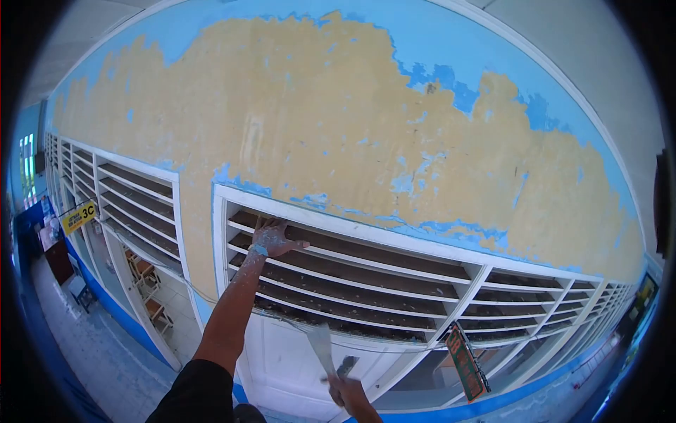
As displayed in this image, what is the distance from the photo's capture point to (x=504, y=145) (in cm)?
42.3

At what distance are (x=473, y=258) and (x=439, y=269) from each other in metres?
0.119

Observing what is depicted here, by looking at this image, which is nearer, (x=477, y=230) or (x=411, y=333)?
(x=477, y=230)

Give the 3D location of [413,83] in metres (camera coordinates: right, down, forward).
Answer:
(0.162, -0.272, 0.409)

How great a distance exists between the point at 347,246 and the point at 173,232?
26.55 inches

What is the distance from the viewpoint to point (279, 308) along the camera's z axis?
2.414 feet

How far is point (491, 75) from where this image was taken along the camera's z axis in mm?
373

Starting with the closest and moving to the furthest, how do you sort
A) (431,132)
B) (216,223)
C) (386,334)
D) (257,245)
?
(431,132), (257,245), (216,223), (386,334)

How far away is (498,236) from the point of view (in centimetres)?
51.0

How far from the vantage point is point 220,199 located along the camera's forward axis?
1.821ft

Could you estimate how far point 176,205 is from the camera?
58.2 cm

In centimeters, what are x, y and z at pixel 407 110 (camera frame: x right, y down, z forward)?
(14.9, -21.0, 43.4)

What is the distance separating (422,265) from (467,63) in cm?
59.2

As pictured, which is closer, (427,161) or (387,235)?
(427,161)

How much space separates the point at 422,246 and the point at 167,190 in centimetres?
91.6

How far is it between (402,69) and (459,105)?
0.157 m

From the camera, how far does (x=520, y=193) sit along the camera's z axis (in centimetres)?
46.1

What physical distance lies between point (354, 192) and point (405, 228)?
6.18 inches

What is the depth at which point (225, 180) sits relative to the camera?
52.8 centimetres

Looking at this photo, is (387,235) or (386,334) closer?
(387,235)

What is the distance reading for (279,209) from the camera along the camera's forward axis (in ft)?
1.762

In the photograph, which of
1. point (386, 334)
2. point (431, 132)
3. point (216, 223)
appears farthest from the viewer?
point (386, 334)

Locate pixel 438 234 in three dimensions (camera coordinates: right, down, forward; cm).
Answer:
(25.5, 7.6, 51.8)
